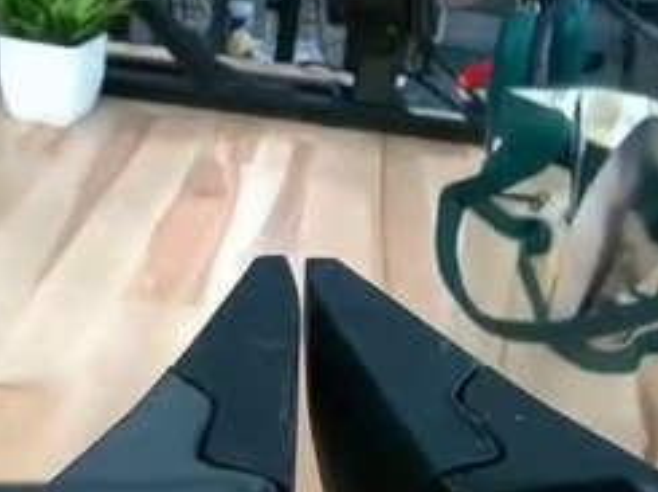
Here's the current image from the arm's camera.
The width across the white pot at <49, 76> works out to 7.7 centimeters.
The z-distance from the camera to the white pot at <49, 76> is 67.4 centimeters.
